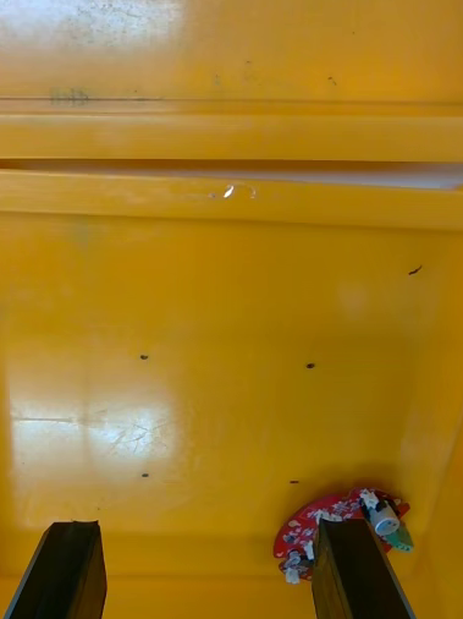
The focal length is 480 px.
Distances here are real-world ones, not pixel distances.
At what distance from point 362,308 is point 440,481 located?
0.139 metres

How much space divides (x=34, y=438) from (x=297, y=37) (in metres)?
0.260

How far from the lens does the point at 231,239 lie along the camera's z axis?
0.245 metres

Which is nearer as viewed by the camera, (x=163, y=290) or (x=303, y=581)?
(x=163, y=290)

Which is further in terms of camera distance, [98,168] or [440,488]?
[440,488]

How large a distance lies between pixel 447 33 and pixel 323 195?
110mm

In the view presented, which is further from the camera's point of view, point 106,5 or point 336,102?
point 336,102

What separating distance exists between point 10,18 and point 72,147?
9.0 centimetres

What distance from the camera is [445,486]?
0.314 m

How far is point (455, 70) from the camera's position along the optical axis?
0.220m

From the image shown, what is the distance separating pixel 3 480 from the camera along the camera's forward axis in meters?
0.299

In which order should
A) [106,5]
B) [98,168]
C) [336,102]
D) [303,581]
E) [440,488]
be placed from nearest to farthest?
[98,168], [106,5], [336,102], [440,488], [303,581]

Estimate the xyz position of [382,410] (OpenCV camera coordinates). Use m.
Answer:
(0.091, 0.061, 0.292)

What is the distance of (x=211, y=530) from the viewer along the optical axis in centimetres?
32.3

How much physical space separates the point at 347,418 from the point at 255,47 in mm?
208

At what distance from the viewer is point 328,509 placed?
30.3 cm

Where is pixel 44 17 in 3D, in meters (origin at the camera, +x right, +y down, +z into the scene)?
(-0.081, -0.126, 0.202)

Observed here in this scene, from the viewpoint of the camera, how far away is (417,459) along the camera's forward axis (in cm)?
30.8

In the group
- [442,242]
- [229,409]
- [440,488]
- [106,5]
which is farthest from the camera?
[440,488]

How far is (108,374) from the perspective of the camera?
0.272 m

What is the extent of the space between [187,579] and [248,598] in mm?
45

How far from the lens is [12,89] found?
0.696ft

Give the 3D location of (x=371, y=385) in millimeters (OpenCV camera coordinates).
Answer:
(82, 45, 285)
